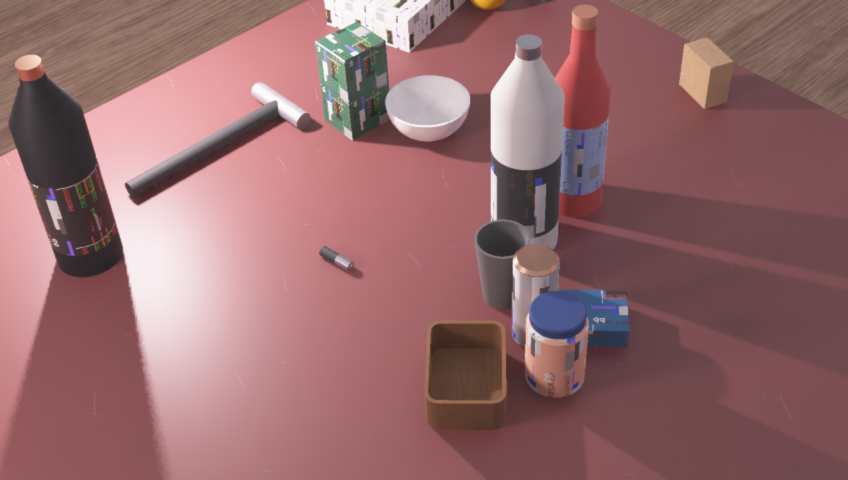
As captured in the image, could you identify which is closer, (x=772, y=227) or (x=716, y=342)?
(x=716, y=342)

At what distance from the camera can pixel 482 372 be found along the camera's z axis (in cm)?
142.9

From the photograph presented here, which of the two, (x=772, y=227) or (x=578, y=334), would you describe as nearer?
(x=578, y=334)

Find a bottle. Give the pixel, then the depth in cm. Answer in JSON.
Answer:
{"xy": [583, 119], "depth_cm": 150.7}

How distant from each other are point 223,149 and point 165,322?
342 millimetres

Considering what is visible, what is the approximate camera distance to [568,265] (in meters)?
1.557

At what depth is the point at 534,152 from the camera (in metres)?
1.441

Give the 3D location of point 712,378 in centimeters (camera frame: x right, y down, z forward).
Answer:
(33.9, 16.3, 141.2)

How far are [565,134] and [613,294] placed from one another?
0.215 metres

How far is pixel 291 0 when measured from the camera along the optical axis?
3.508m

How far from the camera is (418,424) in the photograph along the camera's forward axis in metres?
1.381

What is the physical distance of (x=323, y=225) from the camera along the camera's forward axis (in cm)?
163.1

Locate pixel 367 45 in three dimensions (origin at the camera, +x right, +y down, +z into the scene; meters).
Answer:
(-0.079, -0.273, 1.687)

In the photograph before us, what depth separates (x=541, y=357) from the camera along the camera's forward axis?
1353 millimetres

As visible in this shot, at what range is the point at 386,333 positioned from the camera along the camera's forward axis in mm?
1484

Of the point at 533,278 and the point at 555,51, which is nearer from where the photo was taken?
the point at 533,278

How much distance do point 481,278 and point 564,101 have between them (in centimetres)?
24.4

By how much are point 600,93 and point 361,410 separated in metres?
0.489
